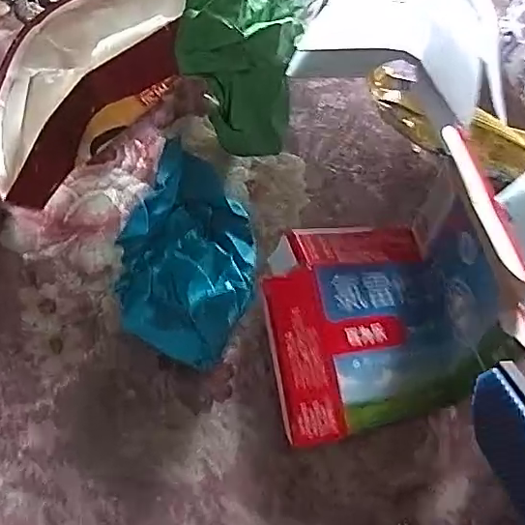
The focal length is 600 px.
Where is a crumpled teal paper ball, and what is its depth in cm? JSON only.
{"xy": [188, 270], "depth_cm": 16.0}
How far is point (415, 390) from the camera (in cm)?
17.7
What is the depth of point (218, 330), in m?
0.164
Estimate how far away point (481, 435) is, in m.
0.106
